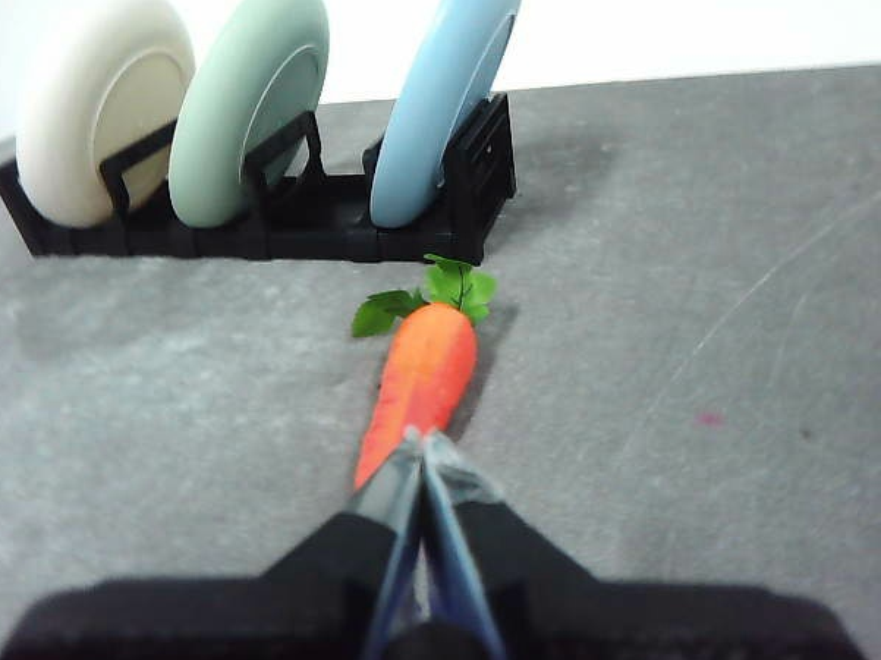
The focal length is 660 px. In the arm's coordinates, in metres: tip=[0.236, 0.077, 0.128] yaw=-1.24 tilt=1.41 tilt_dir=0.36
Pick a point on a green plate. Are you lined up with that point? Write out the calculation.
Green plate: at (260, 77)
Going straight down, the gripper lands: below the image
Error right in the image ~ -0.101 m
Error up in the image ~ 0.331 m
Image right, in the arm's axes = (cos(yaw), sin(yaw)) = (cos(-1.24), sin(-1.24)) = (0.325, -0.946)
Image up, in the arm's axes = (-sin(yaw), cos(yaw)) = (0.946, 0.325)
Move = error right * image right + error up * image up = -0.101 * (0.325, -0.946) + 0.331 * (0.946, 0.325) = (0.280, 0.203) m
New position = tip + move = (0.236, 0.077) + (0.280, 0.203) = (0.516, 0.280) m
Distance to move = sqrt(0.280**2 + 0.203**2) = 0.346 m
Lined up (within 0.02 m)? 0.346 >= 0.02, so no
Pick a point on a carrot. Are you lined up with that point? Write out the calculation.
Carrot: at (433, 354)
Going straight down, the gripper lands: below the image
Error right in the image ~ -0.007 m
Error up in the image ~ 0.160 m
Image right, in the arm's axes = (cos(yaw), sin(yaw)) = (cos(-1.24), sin(-1.24)) = (0.325, -0.946)
Image up, in the arm's axes = (-sin(yaw), cos(yaw)) = (0.946, 0.325)
Move = error right * image right + error up * image up = -0.007 * (0.325, -0.946) + 0.160 * (0.946, 0.325) = (0.149, 0.059) m
New position = tip + move = (0.236, 0.077) + (0.149, 0.059) = (0.385, 0.136) m
Distance to move = sqrt(0.149**2 + 0.059**2) = 0.160 m
Lined up (within 0.02 m)? 0.160 >= 0.02, so no
